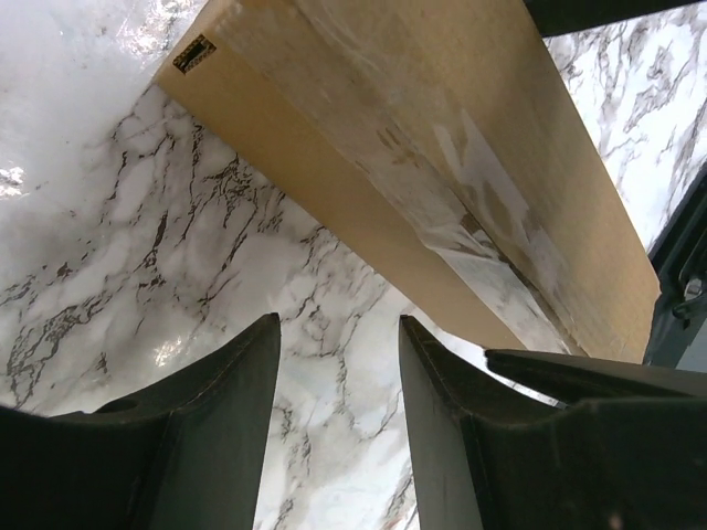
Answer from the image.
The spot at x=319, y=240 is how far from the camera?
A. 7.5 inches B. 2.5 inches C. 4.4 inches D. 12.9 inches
A. 7.5 inches
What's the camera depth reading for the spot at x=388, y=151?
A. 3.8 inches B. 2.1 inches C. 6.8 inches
A. 3.8 inches
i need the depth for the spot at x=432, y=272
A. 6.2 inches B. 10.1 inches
A. 6.2 inches
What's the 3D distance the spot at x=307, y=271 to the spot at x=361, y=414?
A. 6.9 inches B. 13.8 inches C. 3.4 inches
C. 3.4 inches
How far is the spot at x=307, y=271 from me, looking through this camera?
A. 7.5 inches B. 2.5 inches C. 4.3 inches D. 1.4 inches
A. 7.5 inches
